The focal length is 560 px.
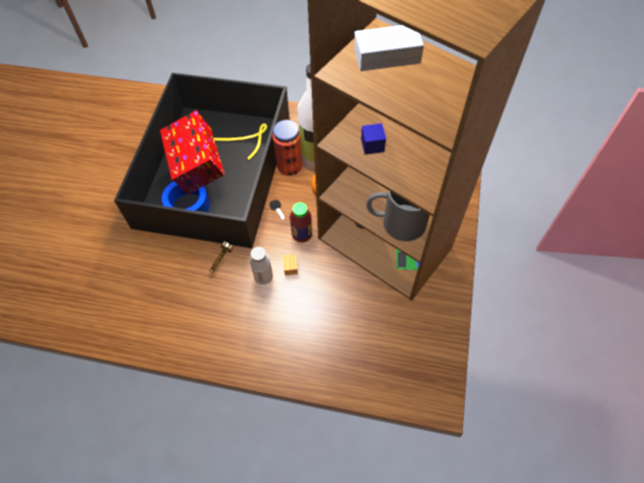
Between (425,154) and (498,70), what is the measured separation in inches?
10.92

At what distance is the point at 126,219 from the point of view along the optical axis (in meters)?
1.281

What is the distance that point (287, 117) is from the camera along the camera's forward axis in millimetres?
1450

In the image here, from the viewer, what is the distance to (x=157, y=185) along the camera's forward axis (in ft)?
4.516

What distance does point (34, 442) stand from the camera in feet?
6.015

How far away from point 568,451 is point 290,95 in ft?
6.002

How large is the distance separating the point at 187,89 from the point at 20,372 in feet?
4.045

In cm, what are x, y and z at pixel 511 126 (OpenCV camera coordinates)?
(83.4, -51.0, 248.6)

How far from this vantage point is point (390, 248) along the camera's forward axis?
1.270m

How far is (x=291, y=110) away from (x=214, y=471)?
3.792 ft

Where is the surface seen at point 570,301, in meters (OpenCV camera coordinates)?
(0.906, 0.218, 2.061)

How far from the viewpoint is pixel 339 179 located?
116.6 centimetres

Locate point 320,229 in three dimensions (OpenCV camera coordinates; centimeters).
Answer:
(-0.4, -2.7, 125.2)

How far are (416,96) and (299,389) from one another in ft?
2.020

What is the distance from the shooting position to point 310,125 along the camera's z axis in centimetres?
124.5

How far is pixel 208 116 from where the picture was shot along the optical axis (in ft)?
4.883

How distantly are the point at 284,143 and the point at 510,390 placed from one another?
119.8 centimetres

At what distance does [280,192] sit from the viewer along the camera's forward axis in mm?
1363
